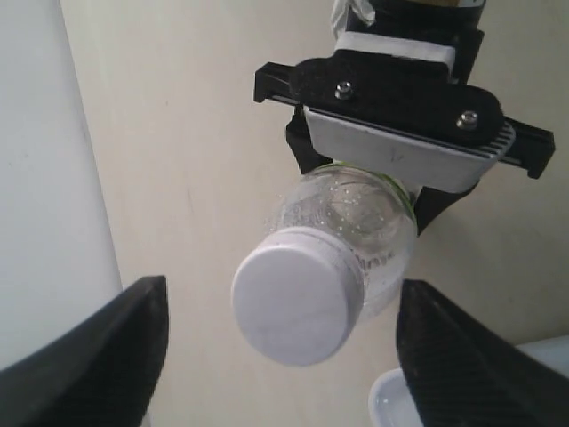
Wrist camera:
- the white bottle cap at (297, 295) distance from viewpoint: 131 millimetres
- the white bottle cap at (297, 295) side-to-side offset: 3 millimetres to the right
